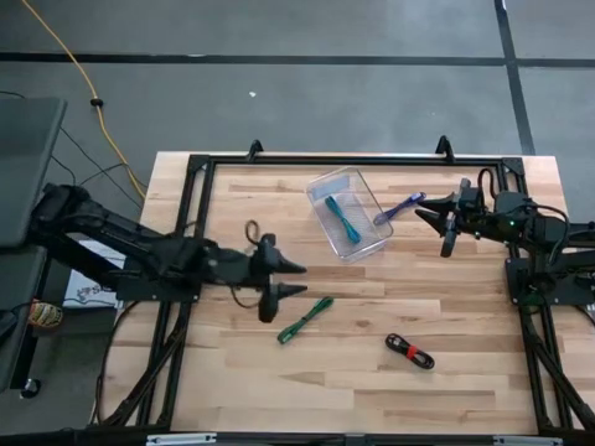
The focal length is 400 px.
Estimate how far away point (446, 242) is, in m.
0.774
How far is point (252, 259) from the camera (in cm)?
78.6
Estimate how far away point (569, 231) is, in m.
0.766
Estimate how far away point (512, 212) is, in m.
0.723
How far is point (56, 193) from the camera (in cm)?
72.0
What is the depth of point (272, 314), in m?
0.756
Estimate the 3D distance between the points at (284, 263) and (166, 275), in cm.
28.0
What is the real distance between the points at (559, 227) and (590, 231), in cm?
5.3
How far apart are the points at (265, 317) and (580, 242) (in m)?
0.624
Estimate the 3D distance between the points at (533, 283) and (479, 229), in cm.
23.8
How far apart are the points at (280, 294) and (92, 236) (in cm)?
38.6
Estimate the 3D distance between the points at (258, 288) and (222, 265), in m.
0.129
